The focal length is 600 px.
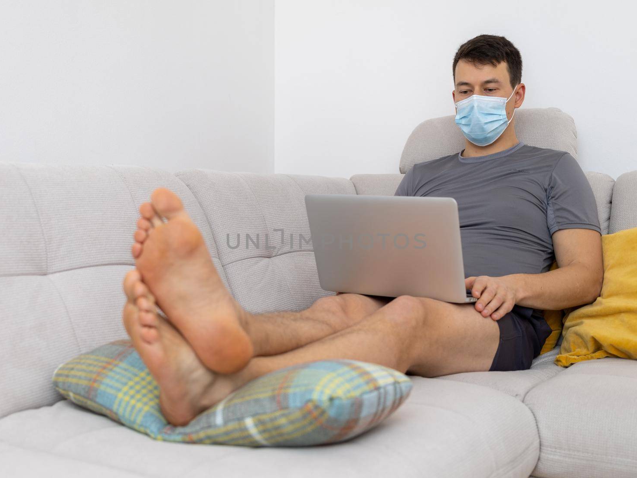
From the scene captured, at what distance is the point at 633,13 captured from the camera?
2.09 metres

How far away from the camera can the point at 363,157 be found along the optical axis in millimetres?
2770

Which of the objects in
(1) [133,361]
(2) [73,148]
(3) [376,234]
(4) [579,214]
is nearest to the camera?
(1) [133,361]

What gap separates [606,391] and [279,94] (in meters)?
2.19

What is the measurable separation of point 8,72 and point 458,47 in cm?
165

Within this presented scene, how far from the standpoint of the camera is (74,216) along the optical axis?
1.33 meters

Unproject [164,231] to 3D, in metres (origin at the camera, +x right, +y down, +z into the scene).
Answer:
(-0.23, -0.01, 0.93)

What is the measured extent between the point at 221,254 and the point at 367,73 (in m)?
1.43

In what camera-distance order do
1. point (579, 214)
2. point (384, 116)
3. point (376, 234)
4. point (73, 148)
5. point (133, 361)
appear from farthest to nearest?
point (384, 116)
point (73, 148)
point (579, 214)
point (376, 234)
point (133, 361)

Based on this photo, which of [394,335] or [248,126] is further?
[248,126]

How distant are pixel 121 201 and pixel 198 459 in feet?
2.47

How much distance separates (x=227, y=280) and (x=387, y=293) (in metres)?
0.44

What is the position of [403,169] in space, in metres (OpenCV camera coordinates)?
(0.32, -0.26, 2.24)

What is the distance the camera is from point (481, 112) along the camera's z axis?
1.90 m

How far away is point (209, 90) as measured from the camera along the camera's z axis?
258cm

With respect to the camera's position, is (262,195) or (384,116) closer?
(262,195)

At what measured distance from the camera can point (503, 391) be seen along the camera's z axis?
51.4 inches

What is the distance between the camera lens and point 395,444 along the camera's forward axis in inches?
36.7

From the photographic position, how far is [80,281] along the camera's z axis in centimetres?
128

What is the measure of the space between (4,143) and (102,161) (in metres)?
0.35

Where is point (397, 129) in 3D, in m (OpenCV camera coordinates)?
(0.35, -0.48, 2.66)

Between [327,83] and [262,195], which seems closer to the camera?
[262,195]

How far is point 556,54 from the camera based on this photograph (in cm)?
224
